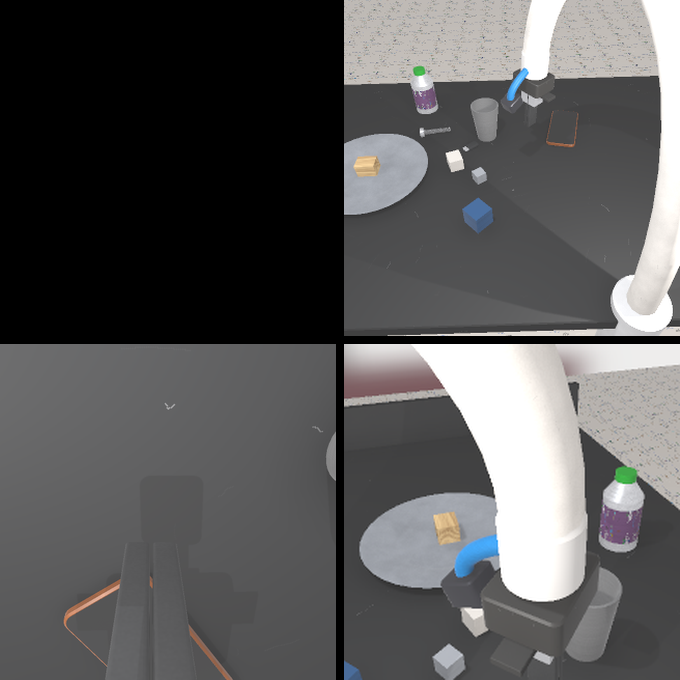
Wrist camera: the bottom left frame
Operator: How far away from the viewer does pixel (16, 583) sit?
Robot: I'd say 197 millimetres.
Operator: Find the depth of pixel (140, 502).
Robot: Pixel (140, 502) sits about 183 millimetres away.
Operator: Tell me the distance from the camera to pixel (335, 493).
Robot: I'd say 196 millimetres.
Operator: What's the z-distance of pixel (215, 489) from the camera?
Robot: 185 millimetres, roughly.
Operator: Work out how far pixel (202, 464) is from the camera's viewpoint.
Robot: 178 millimetres or so.
Operator: Work out how far pixel (237, 371) is from the camera's viewpoint.
Robot: It's 160 millimetres away.
